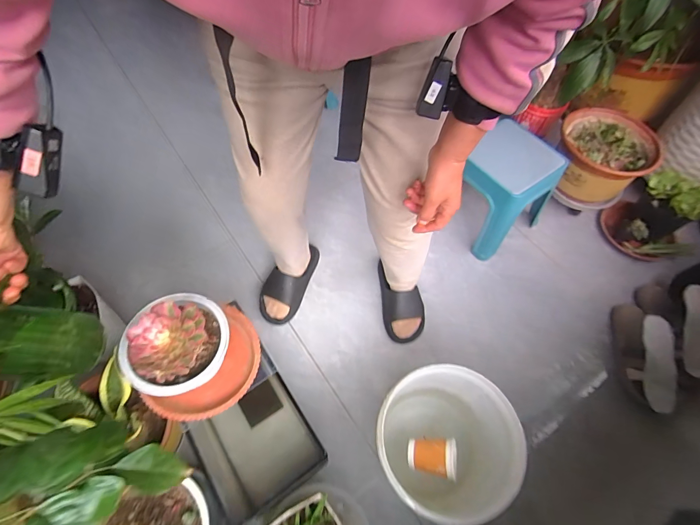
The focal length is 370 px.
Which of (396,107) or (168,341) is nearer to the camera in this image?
(396,107)

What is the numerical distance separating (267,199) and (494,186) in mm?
708

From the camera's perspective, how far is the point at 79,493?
28.9cm

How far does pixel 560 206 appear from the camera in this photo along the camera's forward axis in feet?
4.253

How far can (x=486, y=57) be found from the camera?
40.2cm

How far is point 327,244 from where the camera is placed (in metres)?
1.180

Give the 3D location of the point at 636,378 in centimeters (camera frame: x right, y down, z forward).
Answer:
(77.8, 31.5, 99.8)

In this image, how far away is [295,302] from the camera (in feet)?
3.498

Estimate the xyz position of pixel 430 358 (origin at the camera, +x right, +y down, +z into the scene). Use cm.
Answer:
(21.4, 25.7, 98.2)

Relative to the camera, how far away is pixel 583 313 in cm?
110.8

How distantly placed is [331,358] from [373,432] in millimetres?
217

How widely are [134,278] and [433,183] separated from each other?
0.985 m

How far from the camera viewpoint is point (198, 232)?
1.220m

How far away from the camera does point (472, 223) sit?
1.196 m

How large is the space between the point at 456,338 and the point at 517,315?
0.206 meters

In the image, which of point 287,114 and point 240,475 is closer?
point 287,114

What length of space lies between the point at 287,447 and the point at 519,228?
0.988 metres

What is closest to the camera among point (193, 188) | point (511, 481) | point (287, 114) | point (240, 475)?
point (287, 114)

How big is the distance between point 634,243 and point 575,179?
0.992 ft

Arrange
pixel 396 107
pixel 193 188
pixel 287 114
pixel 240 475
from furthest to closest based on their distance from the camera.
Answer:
1. pixel 193 188
2. pixel 240 475
3. pixel 287 114
4. pixel 396 107

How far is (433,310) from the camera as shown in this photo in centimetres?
105.0

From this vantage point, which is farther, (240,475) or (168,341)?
(240,475)

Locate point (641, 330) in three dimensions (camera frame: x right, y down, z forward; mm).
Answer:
(808, 189, 1019)
